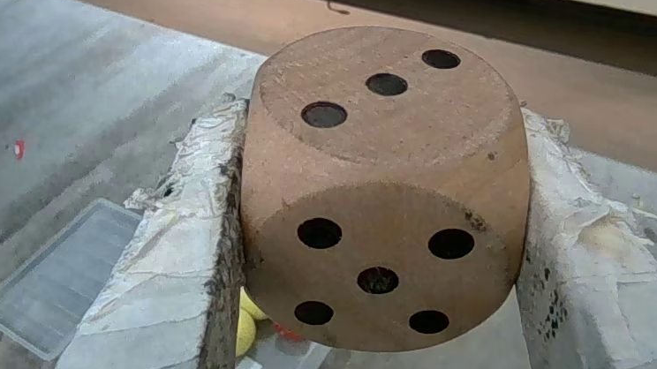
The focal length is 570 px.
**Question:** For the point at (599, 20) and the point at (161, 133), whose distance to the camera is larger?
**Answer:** the point at (599, 20)

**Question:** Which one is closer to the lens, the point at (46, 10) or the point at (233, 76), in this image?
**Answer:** the point at (233, 76)

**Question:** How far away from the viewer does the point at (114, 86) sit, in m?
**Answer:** ~1.33 m

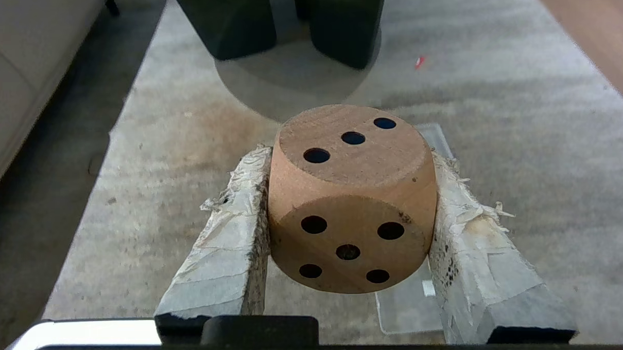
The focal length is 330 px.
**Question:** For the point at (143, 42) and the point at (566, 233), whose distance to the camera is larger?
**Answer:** the point at (143, 42)

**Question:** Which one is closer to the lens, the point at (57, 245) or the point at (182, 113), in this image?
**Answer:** the point at (57, 245)

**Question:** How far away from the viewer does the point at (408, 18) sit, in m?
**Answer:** ~1.26 m

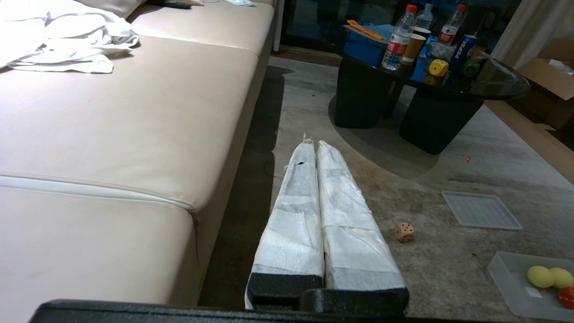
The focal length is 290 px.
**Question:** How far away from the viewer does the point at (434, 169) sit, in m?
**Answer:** ~1.39 m

